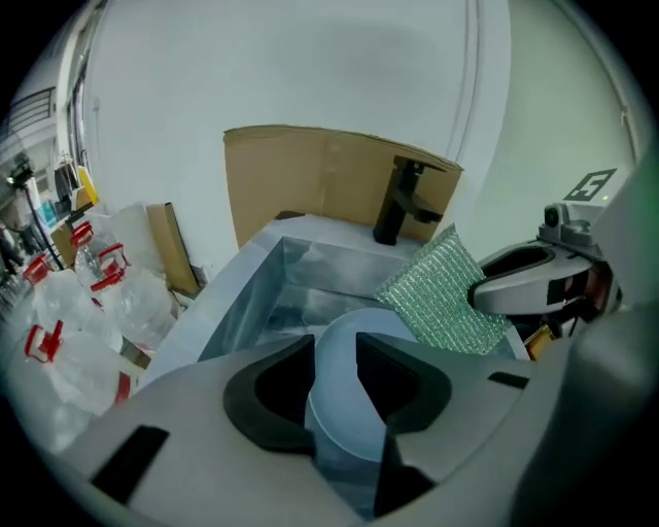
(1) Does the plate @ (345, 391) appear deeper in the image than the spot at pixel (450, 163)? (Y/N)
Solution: N.
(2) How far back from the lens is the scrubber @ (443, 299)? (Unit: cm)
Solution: 11.4 cm.
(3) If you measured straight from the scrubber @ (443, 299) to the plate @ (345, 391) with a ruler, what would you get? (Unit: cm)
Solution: 19.6 cm.
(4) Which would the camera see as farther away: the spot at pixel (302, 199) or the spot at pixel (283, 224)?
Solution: The spot at pixel (302, 199).
